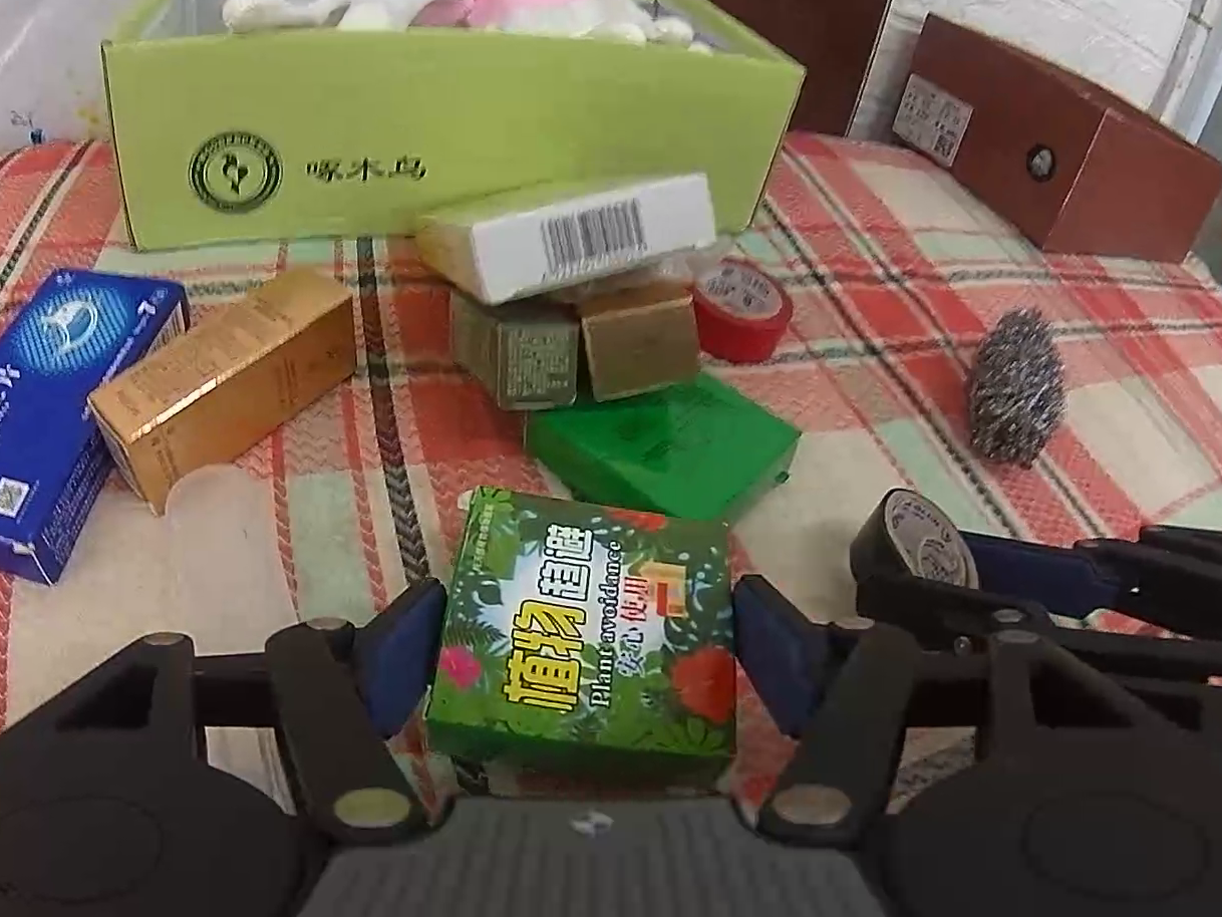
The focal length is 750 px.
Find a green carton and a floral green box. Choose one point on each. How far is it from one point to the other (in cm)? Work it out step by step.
Green carton: at (280, 134), depth ≈ 24.2 cm
Floral green box: at (587, 656), depth ≈ 13.2 cm
Difference in the image plane ≈ 18.3 cm
Depth difference = 24.2 - 13.2 = 11.0 cm
Total distance = √(difference in the image plane² + depth difference²) = √(18.3² + 11.0²) = 21.4 cm
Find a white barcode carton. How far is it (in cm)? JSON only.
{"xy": [537, 239], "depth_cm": 18.0}
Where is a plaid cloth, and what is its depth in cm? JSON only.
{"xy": [1194, 420], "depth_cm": 33.9}
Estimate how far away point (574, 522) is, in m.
0.151
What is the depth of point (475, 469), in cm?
21.2
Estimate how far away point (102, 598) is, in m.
0.156
